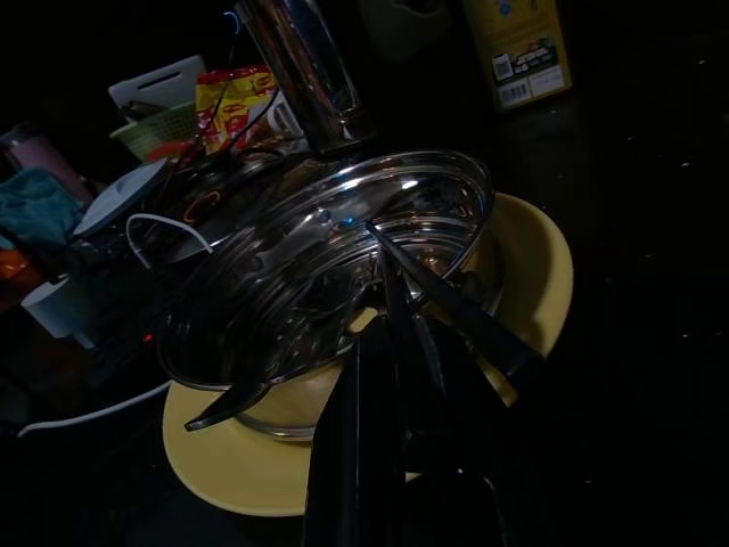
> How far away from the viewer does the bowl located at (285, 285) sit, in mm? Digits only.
249
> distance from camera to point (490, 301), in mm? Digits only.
184
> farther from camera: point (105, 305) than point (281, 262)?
Yes.
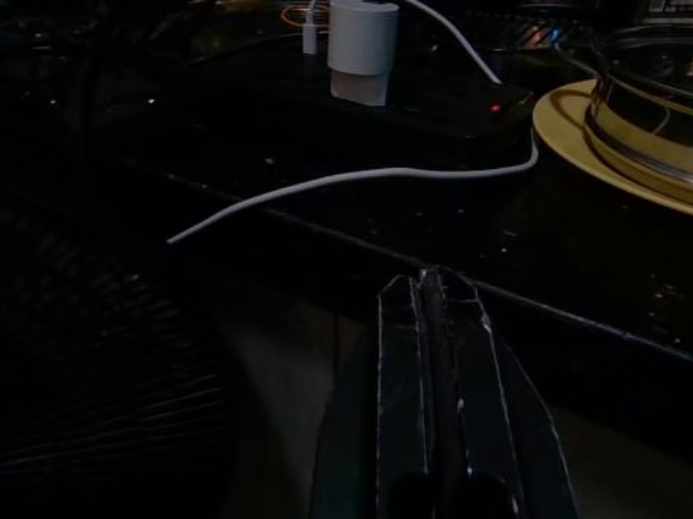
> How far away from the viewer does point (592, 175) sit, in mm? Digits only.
293
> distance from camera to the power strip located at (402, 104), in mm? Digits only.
309
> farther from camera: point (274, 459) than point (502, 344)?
Yes.
